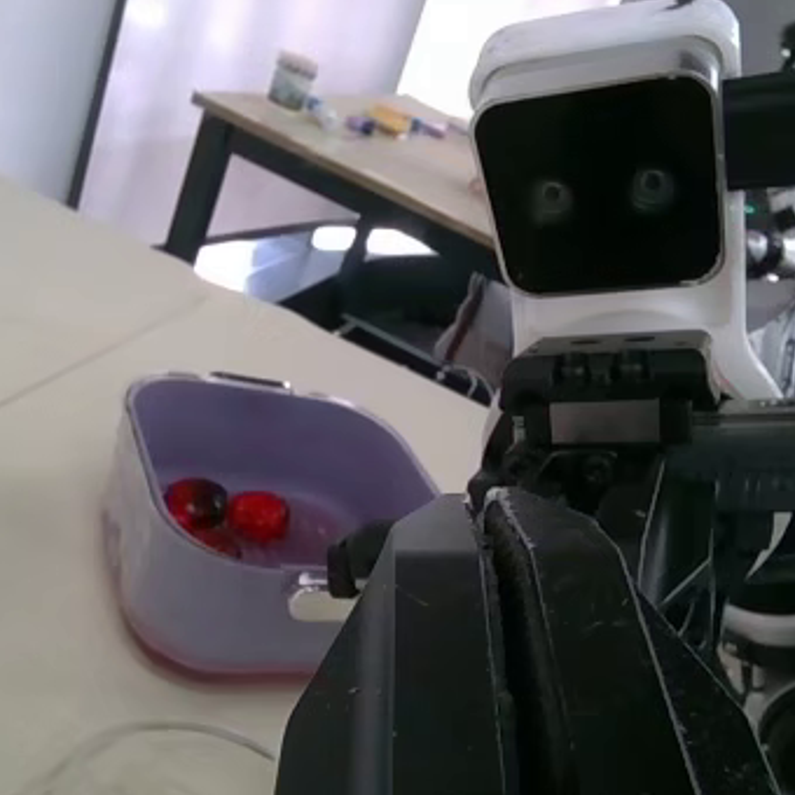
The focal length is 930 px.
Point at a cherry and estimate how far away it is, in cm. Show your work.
Location: (256, 513)
Opposite edges: (227, 516), (288, 516)
Apparent size = 288 - 227 = 61 px
True size ≈ 3.0 cm
Distance = focal length * true size / apparent size = 930 * 3.0 / 61 = 45.7 cm
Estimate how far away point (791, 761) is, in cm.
31.6
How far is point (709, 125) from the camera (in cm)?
14.6
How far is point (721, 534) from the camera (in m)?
0.166
